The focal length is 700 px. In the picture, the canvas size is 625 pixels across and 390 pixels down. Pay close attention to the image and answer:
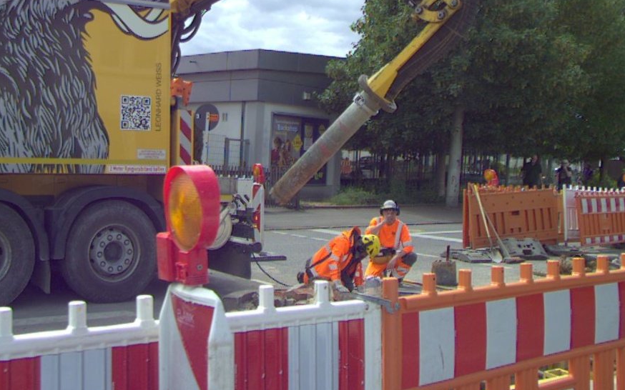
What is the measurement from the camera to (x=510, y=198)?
1367 cm

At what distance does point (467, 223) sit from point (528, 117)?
11.6m

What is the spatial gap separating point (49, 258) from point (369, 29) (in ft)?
55.7

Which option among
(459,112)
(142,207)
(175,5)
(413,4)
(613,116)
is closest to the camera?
(142,207)

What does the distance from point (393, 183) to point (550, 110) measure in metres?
5.44

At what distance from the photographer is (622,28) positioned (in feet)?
91.9

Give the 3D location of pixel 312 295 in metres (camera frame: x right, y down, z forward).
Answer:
(-0.03, 1.01, 7.57)

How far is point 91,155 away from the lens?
6.91m

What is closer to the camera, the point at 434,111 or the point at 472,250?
the point at 472,250

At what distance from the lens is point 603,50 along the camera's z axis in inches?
1094

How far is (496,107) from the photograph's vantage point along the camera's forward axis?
77.4 ft

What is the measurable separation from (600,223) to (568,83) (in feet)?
31.9

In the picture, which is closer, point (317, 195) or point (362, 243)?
point (362, 243)

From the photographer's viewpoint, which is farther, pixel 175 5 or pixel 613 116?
pixel 613 116

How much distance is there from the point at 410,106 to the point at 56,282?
16988 millimetres

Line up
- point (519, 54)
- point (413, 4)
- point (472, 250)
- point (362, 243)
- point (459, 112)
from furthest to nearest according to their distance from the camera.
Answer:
point (459, 112)
point (519, 54)
point (472, 250)
point (362, 243)
point (413, 4)

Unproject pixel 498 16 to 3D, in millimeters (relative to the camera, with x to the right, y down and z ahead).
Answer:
(5780, -5504, 23895)

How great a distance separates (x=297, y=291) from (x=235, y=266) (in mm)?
1061

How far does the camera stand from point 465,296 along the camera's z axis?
797 cm

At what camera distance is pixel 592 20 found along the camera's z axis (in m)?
28.7

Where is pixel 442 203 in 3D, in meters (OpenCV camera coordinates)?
(3.89, 0.25, 23.18)

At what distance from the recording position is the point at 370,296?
7527mm

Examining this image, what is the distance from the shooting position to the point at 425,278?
9.06 meters
